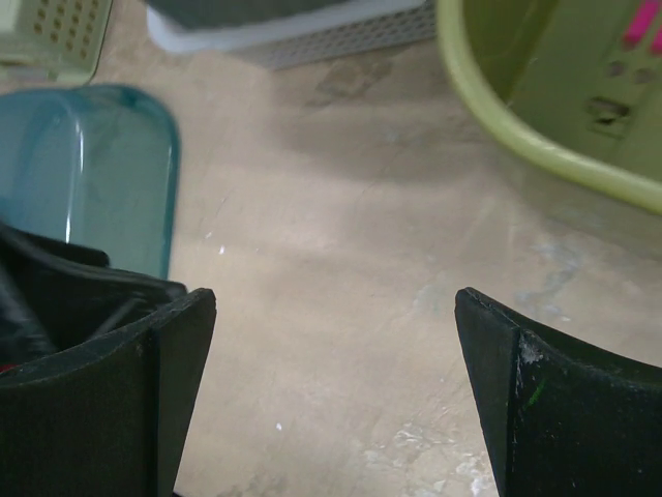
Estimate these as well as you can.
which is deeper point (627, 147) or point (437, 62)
Point (437, 62).
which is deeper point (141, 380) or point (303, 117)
Point (303, 117).
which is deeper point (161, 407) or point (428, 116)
Point (428, 116).
